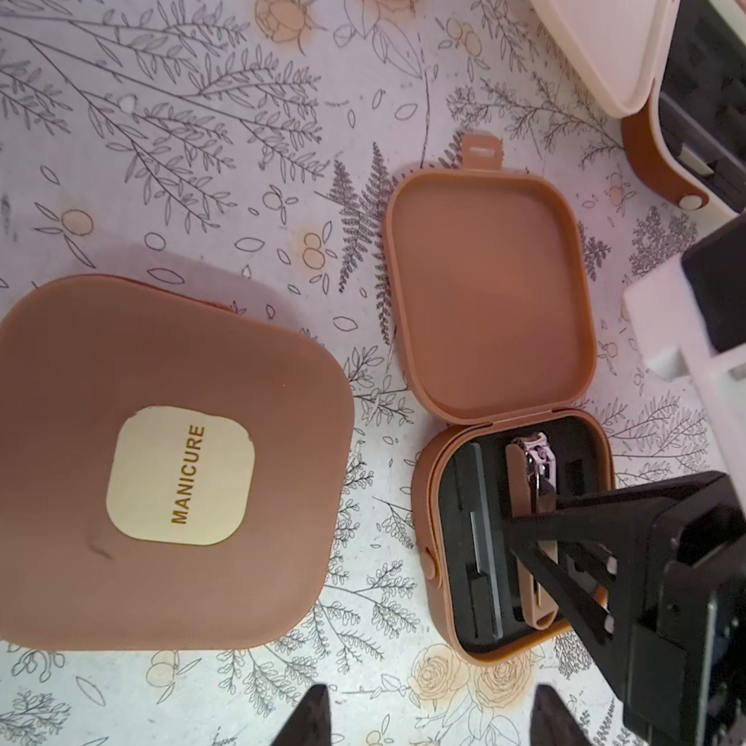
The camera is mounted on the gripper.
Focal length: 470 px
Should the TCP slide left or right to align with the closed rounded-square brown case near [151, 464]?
Left
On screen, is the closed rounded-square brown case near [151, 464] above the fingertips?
Yes
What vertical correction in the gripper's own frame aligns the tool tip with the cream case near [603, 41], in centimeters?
14.1 centimeters up
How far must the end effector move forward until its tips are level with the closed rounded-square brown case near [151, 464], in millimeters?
~64 millimeters
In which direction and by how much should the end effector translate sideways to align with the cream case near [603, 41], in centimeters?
7.7 centimeters to the right
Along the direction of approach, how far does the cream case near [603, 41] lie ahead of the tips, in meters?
~0.210 meters
